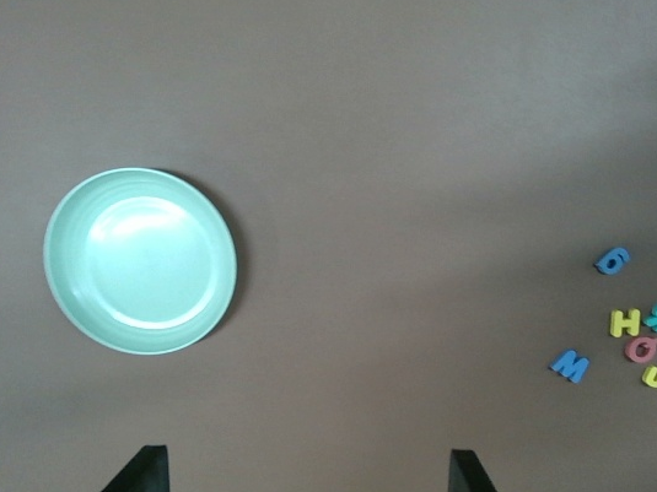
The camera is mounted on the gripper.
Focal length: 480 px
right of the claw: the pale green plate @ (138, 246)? No
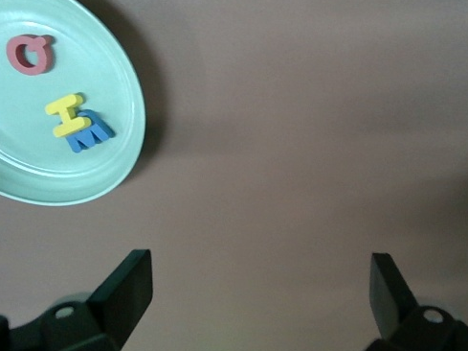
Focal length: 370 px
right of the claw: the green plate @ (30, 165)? No
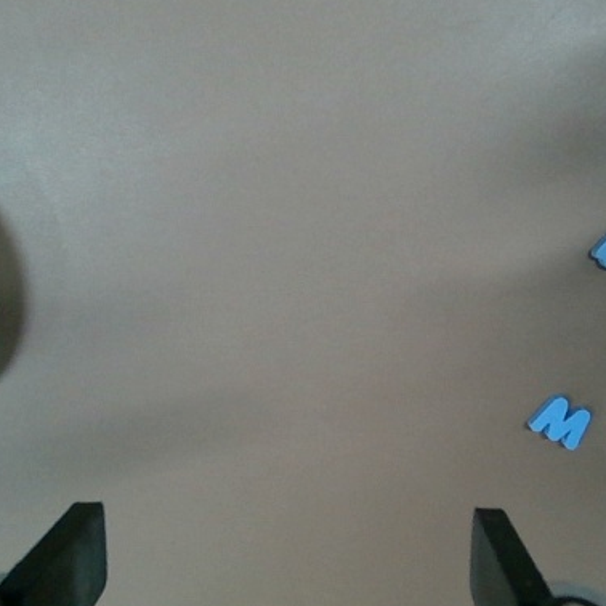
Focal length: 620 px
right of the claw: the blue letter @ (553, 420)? Yes
